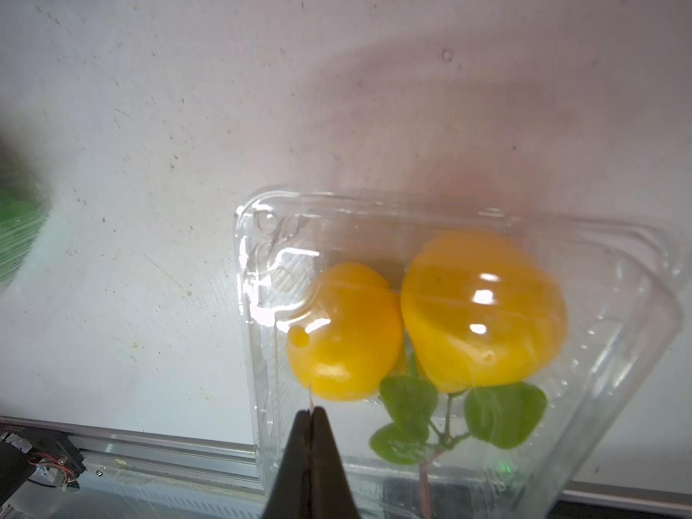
How far is the spot at pixel (x=587, y=439) from me, looking through this camera? Roughly is fine.

about 20 cm

How far is the spot at pixel (x=65, y=68) from me, looking through this camera? Roughly is fine.

about 15 cm

How far is the spot at pixel (x=215, y=183) from me, looking through this camera? Roughly is fine.

about 16 cm

How far is the spot at pixel (x=561, y=205) from me, looking through this camera? Roughly is fine.

about 14 cm

How far is the spot at pixel (x=11, y=123) from me, looking through this camera? Roughly is fine.

about 17 cm

How far is the spot at pixel (x=101, y=22) from me, looking through this camera? Roughly is fine.

about 13 cm

Measure the straight-line distance from the spot at pixel (x=65, y=68) to the spot at pixel (x=83, y=256). Roughly is fine.

about 12 cm

Where along the depth axis is the spot at pixel (x=83, y=256), counting from the camera? Roughly is fine.

about 21 cm

